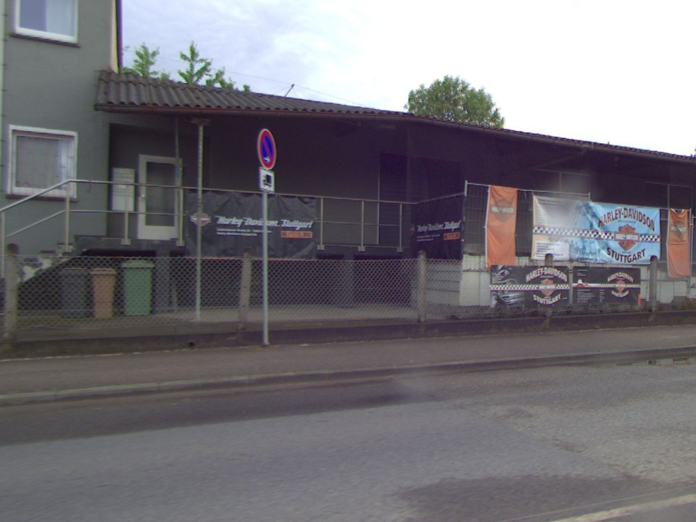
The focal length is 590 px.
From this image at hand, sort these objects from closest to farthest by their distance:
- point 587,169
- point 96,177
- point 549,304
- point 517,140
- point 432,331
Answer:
point 432,331 < point 96,177 < point 549,304 < point 517,140 < point 587,169

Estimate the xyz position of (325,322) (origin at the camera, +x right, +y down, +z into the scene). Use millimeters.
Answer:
(-352, 1000, 10177)

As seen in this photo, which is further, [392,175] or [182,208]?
[392,175]

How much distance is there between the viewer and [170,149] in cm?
1488

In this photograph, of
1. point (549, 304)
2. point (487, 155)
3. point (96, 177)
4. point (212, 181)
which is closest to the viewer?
point (96, 177)

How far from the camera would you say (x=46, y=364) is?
800cm

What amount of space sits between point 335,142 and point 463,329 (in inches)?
268

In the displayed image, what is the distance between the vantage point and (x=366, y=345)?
9.40m

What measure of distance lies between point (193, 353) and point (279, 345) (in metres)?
1.29

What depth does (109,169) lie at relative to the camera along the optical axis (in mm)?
14334

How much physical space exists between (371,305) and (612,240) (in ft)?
19.8

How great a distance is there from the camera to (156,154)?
14.8m

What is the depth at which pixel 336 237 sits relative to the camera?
51.8 ft

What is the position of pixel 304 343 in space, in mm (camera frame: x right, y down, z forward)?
(-669, 1258, 9640)

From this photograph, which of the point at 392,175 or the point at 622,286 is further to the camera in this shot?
the point at 392,175

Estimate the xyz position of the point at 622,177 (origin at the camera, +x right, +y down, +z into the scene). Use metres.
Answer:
(9.42, -2.75, 19.25)

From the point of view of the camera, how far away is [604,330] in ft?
37.0

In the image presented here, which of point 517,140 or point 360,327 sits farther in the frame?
point 517,140

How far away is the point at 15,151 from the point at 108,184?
1799 millimetres

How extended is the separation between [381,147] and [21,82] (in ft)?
26.9

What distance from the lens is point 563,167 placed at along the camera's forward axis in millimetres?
18450

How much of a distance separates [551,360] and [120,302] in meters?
8.34

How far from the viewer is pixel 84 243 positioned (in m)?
12.4
